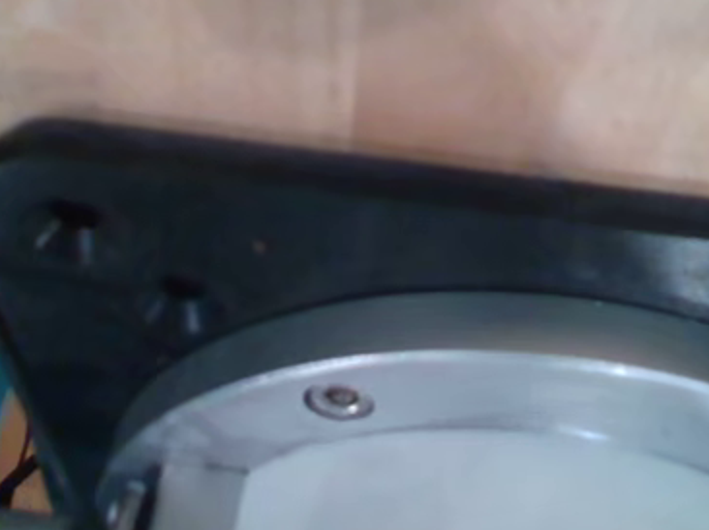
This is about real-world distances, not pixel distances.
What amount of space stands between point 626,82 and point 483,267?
27 mm

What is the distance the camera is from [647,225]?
0.127 meters

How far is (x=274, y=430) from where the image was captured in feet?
0.488

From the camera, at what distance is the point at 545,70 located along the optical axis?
4.68 inches

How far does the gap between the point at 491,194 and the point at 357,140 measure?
0.016 m

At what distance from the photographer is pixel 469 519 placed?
5.23 inches

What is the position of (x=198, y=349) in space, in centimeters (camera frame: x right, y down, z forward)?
(-1.9, 1.0, 14.5)

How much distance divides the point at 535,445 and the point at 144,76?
6.1 cm

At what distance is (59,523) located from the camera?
159 mm

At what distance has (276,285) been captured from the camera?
0.140 metres

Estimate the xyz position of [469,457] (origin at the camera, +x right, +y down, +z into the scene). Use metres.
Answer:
(0.013, 0.022, 0.138)

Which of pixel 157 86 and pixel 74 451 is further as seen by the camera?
pixel 74 451

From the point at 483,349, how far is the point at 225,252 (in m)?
0.032

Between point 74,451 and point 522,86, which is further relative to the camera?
point 74,451

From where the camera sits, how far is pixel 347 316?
0.135m

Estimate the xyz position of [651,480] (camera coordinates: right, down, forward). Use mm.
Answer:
(34, 25, 139)

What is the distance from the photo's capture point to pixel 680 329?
5.22 inches

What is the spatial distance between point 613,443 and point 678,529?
0.012 meters

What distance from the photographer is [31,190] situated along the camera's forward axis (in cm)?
13.4

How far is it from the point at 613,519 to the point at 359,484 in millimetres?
29

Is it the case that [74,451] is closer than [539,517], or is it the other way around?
[539,517]
